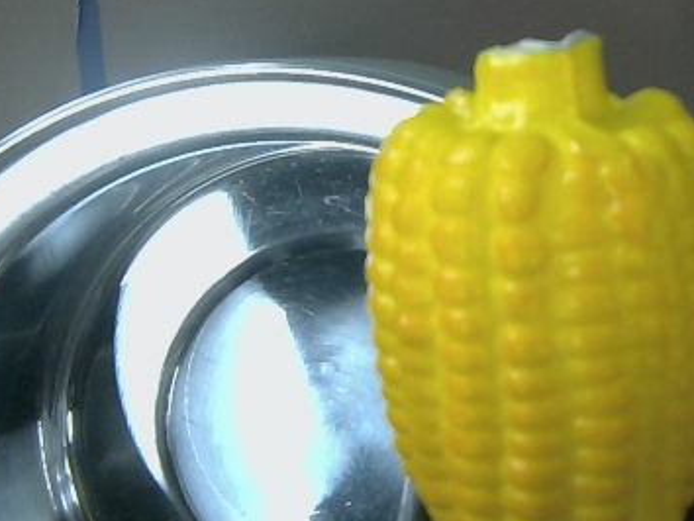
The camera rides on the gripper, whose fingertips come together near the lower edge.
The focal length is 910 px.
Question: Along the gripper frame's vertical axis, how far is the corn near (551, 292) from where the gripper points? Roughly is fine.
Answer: 0.05 m up.

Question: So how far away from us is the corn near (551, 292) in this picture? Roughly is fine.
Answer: 0.12 m.

